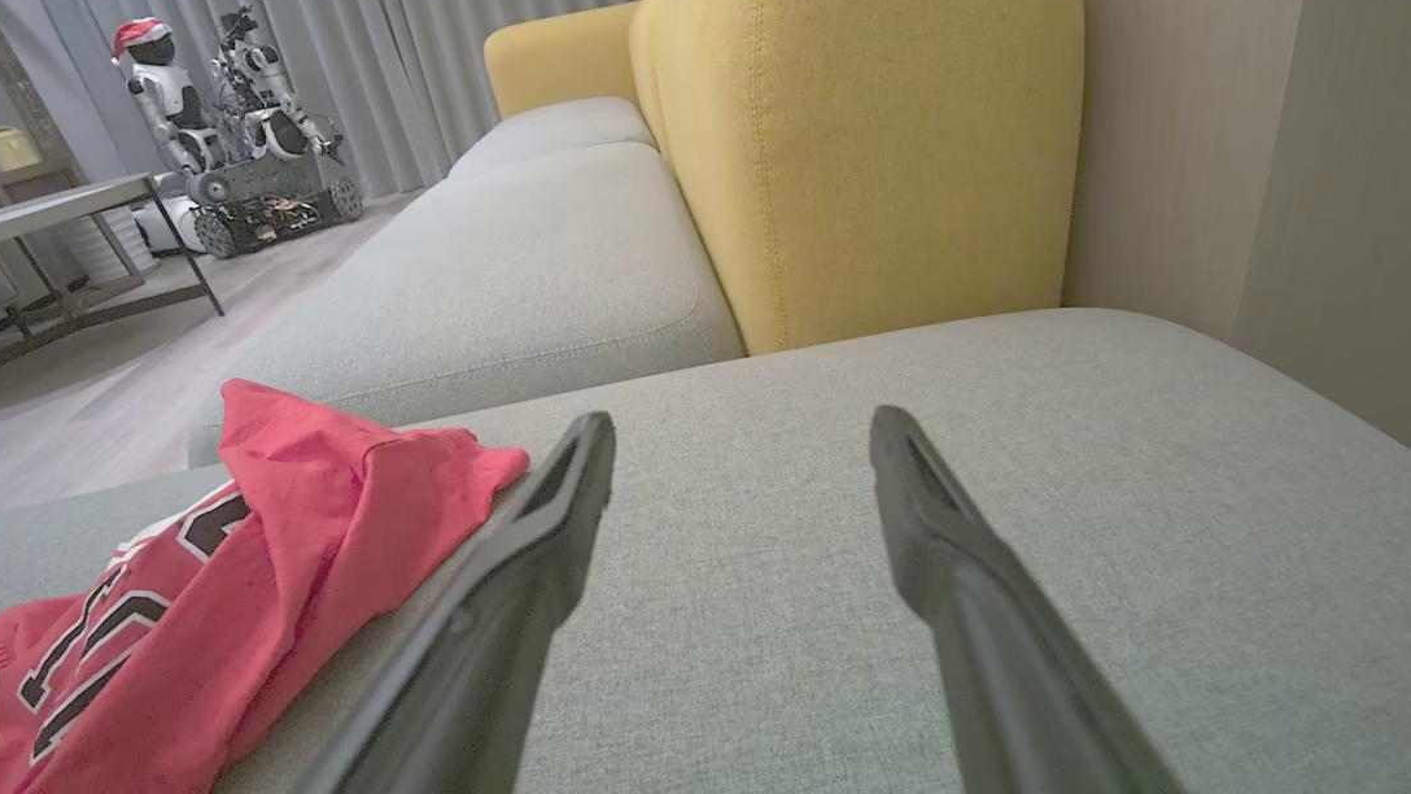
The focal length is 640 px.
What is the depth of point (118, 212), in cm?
271.9
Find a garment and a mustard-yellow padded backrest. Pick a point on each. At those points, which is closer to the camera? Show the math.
Garment: pixel (125, 685), depth: about 20.5 cm
Mustard-yellow padded backrest: pixel (863, 59), depth: about 48.3 cm
Comparison: 20.5 < 48.3
Closer to the camera: garment
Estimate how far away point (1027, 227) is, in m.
0.571
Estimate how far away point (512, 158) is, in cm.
157.6
